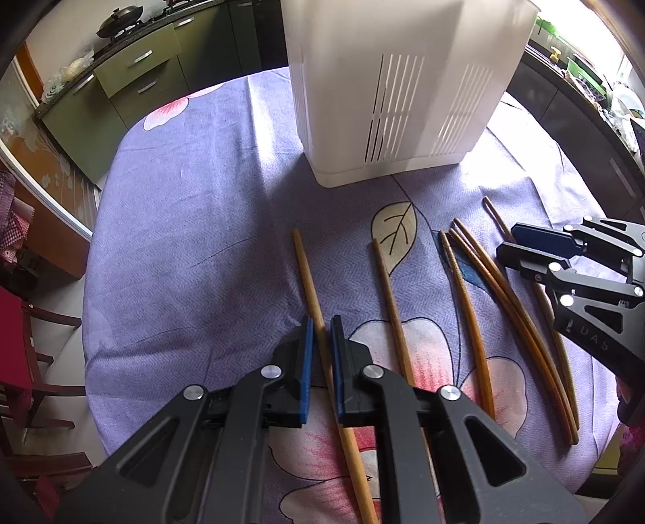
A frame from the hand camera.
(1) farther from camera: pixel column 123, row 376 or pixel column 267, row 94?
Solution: pixel column 267, row 94
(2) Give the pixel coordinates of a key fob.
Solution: not in frame
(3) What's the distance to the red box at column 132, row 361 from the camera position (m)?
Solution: not in view
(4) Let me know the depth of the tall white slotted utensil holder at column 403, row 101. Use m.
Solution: 0.104
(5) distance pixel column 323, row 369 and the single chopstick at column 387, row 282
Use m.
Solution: 0.059
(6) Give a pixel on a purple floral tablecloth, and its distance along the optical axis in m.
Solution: column 182, row 242, 0.150 m
